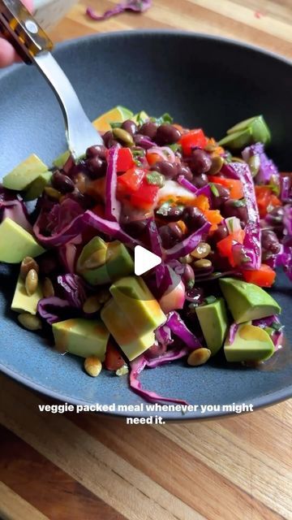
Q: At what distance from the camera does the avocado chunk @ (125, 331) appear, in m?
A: 0.447 m
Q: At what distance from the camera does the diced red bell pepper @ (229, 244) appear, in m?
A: 0.475 m
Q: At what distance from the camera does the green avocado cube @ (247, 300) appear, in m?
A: 0.455 m
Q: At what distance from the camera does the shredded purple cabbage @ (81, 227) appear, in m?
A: 0.471 m
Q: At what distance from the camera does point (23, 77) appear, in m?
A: 0.523 m
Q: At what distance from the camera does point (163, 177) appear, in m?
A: 0.475 m
